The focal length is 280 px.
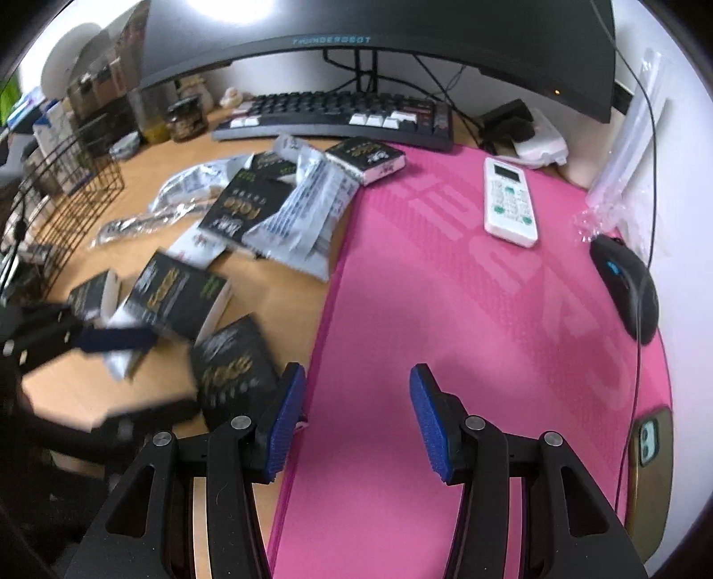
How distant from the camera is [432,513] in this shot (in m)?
0.101

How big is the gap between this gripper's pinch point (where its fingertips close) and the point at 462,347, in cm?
6.4

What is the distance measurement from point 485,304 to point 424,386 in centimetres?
9.2

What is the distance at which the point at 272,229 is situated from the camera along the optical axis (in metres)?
0.156

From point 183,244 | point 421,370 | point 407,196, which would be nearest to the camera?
point 421,370

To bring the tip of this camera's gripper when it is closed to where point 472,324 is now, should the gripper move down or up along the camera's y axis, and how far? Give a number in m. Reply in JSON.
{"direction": "up", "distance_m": 0.021}

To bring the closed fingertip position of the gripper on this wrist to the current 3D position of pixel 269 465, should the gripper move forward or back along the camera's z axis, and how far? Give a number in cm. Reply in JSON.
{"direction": "back", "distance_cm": 6.5}

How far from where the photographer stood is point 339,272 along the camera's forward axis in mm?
175

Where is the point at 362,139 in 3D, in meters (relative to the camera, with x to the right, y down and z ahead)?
(0.007, -0.153, 0.232)

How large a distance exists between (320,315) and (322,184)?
0.093m

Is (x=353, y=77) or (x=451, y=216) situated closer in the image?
(x=451, y=216)

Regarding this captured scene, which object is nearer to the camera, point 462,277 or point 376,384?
point 376,384

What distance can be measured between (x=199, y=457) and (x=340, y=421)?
77 millimetres

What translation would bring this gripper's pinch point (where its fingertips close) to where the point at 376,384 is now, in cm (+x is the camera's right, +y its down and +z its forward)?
(1.0, 0.8, 0.9)

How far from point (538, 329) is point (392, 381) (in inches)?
4.16

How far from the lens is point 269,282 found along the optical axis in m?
0.174

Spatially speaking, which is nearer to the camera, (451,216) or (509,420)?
(509,420)

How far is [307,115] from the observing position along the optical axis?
0.887 ft

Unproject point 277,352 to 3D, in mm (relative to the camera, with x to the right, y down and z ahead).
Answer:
(-44, 29, 149)

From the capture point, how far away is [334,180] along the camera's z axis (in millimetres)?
191

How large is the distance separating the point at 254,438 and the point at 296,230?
119 millimetres

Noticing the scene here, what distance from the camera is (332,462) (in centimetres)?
11.7

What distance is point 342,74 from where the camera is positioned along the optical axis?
1.067 ft

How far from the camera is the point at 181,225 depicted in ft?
0.680

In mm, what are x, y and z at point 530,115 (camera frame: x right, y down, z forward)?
(235, -247, 250)

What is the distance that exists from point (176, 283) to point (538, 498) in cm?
19.2

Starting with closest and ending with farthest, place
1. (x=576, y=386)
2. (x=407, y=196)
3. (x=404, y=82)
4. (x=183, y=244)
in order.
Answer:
1. (x=576, y=386)
2. (x=183, y=244)
3. (x=407, y=196)
4. (x=404, y=82)
